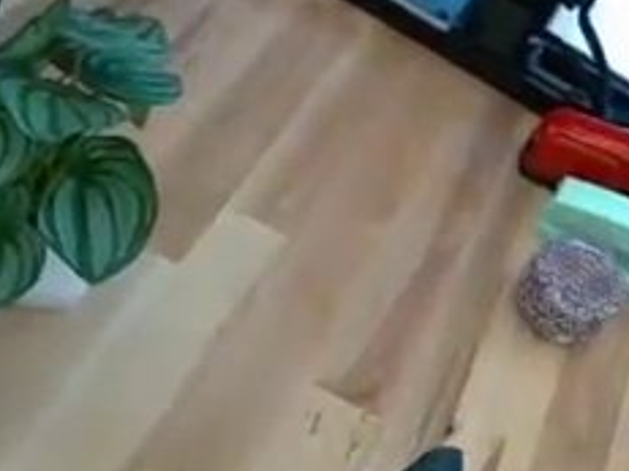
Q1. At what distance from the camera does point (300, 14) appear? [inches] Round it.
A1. About 26 inches from the camera.

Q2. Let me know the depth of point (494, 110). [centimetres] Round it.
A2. Around 66 centimetres.

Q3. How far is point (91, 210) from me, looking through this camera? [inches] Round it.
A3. About 14 inches.

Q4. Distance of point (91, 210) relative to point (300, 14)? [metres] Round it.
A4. Roughly 0.34 metres.

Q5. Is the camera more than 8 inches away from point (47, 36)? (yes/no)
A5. yes

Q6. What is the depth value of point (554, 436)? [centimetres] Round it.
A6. About 49 centimetres from the camera.

